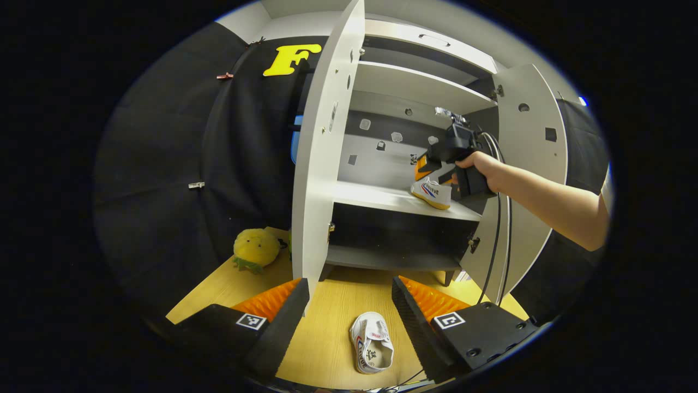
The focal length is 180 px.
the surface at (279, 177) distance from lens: 78.5 cm
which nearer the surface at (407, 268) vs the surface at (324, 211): the surface at (324, 211)
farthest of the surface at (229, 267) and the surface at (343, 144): the surface at (343, 144)
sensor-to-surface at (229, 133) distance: 70.3 cm
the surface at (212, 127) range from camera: 63.5 cm
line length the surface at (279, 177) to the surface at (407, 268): 69.3 cm
